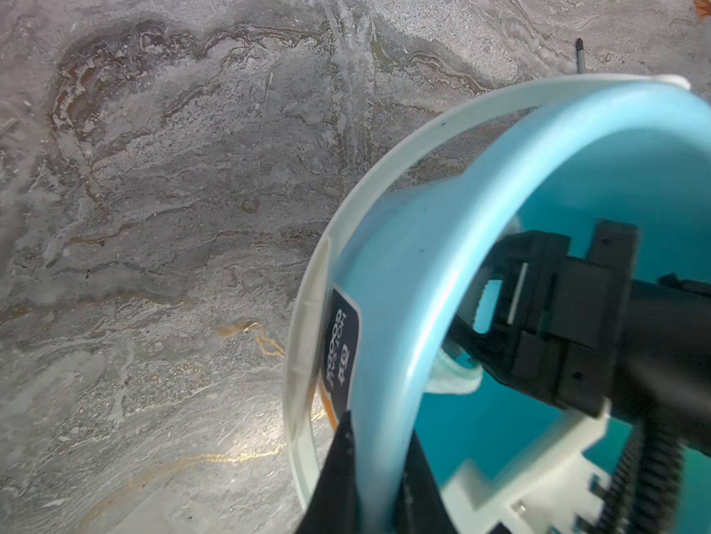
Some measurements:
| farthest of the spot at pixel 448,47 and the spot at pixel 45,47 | The spot at pixel 448,47. |
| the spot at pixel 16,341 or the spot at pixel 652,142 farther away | The spot at pixel 16,341. |
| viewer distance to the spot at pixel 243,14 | 251 millimeters. |
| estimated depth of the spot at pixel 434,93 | 292 millimeters. |
